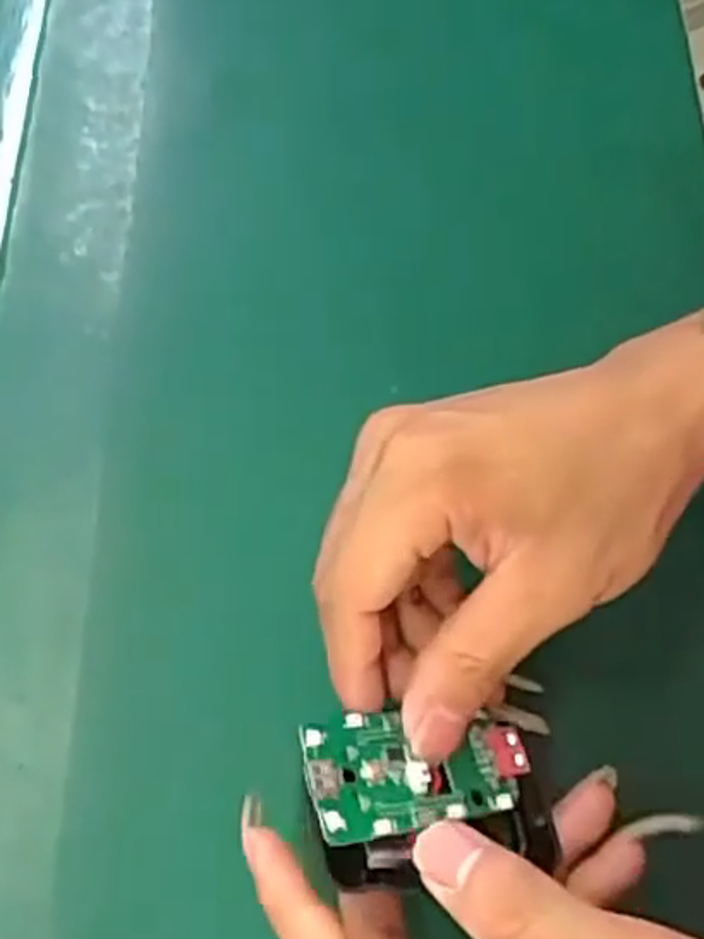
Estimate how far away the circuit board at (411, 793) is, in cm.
26.8
